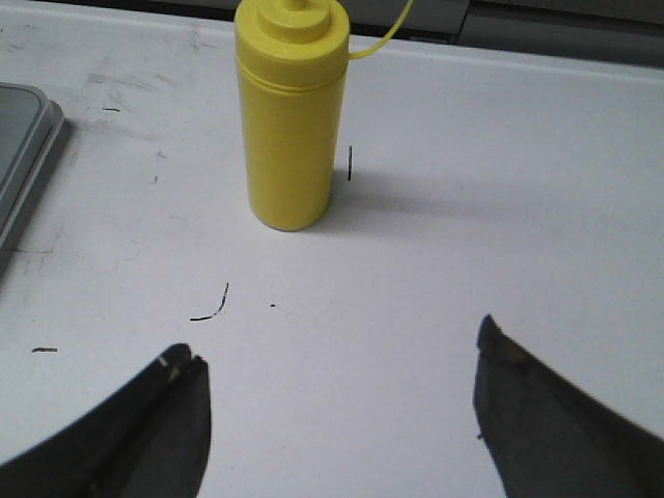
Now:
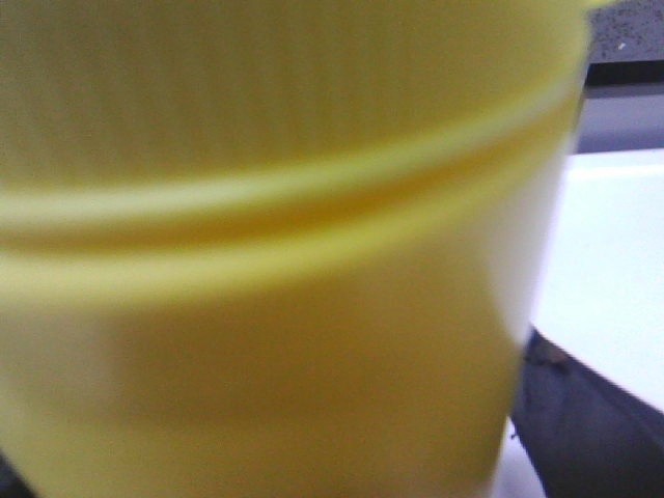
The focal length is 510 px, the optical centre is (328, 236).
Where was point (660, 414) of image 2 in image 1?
on the gripper
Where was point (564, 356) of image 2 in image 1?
on the gripper
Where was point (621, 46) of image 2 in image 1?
out of view
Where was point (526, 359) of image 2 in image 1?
on the gripper
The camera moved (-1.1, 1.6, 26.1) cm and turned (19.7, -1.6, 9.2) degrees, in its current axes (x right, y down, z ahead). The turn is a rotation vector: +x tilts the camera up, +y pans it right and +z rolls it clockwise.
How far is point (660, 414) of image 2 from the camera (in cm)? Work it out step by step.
In image 1: it moves with the camera, so can't triangulate
Depth by eye ≈ 7.8 cm
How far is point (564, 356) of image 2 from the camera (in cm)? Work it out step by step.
In image 1: it moves with the camera, so can't triangulate
Depth by eye ≈ 9.9 cm
